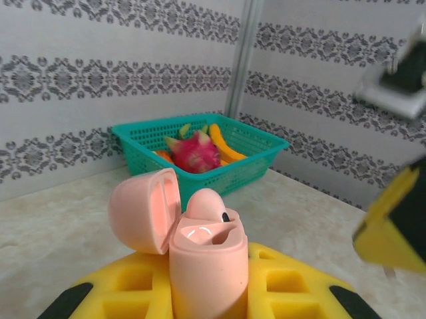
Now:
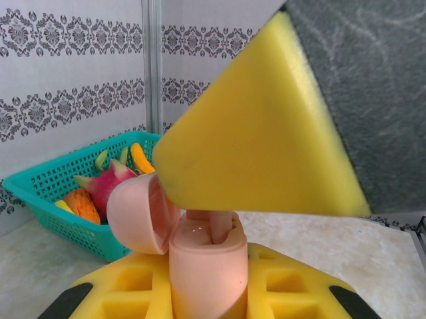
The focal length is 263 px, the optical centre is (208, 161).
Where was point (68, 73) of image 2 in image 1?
[176, 50]
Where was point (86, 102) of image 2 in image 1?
[183, 79]
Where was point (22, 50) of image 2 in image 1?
[149, 25]
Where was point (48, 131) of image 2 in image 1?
[150, 96]
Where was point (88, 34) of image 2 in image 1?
[198, 20]
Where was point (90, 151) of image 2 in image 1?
[177, 122]
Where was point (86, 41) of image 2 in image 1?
[195, 26]
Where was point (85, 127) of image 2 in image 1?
[177, 100]
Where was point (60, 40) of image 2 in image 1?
[177, 22]
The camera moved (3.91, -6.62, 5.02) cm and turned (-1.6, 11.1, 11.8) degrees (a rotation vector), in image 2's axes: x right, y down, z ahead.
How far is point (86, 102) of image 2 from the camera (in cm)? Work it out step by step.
In image 1: (183, 79)
Lens distortion: small
Without the rotation = (183, 79) rotated by (1.6, -11.1, -11.8) degrees = (112, 80)
Parallax in x = 112 - 86 = 26 px
Pixels from centre = 112 - 208 = -96 px
Depth = (focal length * move right - pixels from centre * move ahead) / parallax = (263 * 3.91 - (-96) * 5.02) / 26 = (1028.33 - (-481.92)) / 26 = 1510.25 / 26 = 58.1 cm
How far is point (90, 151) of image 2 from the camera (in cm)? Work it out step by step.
In image 1: (177, 122)
Lens distortion: small
Without the rotation = (177, 122) rotated by (1.6, -11.1, -11.8) degrees = (115, 125)
Parallax in y = 125 - 151 = -26 px
Pixels from centre = 125 - 161 = -36 px
Depth = (focal length * move down - pixels from centre * move ahead) / parallax = (263 * (-6.62) - (-36) * 5.02) / (-26) = (-1741.06 - (-180.72)) / (-26) = -1560.34 / (-26) = 60.0 cm
